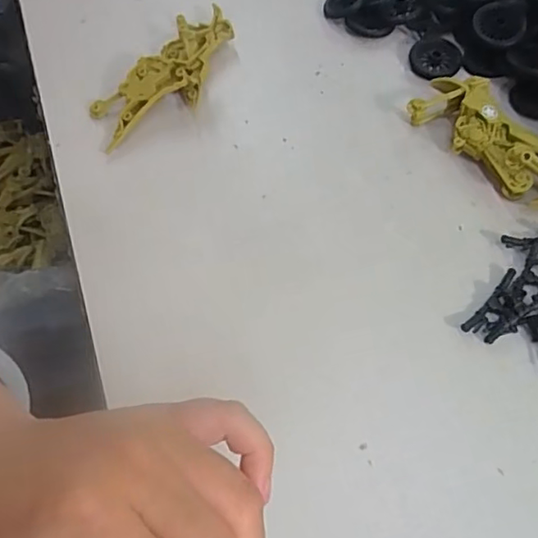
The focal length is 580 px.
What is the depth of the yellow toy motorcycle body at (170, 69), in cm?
41.5
